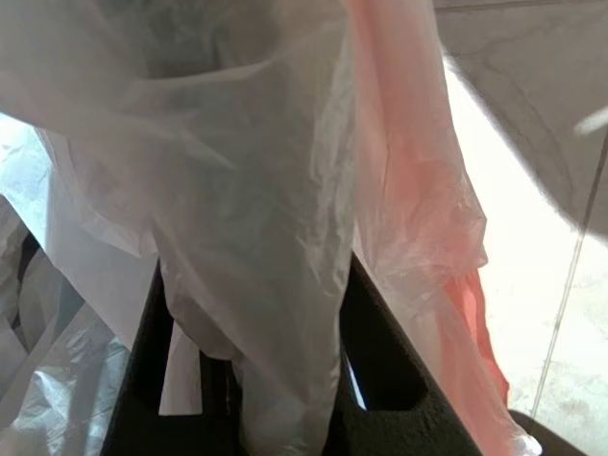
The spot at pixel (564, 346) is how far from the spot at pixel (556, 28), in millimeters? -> About 224 mm.
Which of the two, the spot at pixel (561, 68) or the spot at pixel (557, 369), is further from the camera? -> The spot at pixel (557, 369).
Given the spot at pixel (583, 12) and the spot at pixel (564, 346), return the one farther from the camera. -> The spot at pixel (564, 346).
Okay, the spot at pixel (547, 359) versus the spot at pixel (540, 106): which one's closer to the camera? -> The spot at pixel (540, 106).
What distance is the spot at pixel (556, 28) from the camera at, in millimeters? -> About 338 mm.
